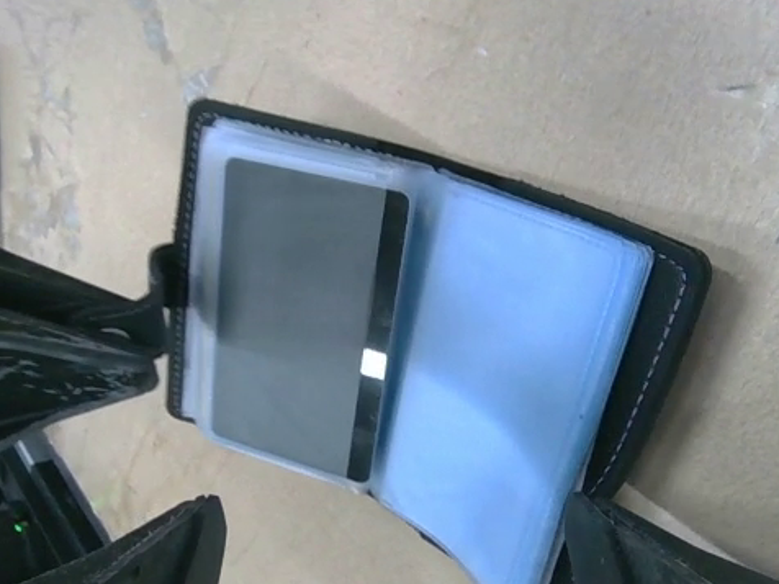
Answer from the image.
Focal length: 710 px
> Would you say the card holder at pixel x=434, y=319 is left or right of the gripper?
Right
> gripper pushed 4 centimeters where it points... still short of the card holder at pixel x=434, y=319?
Yes
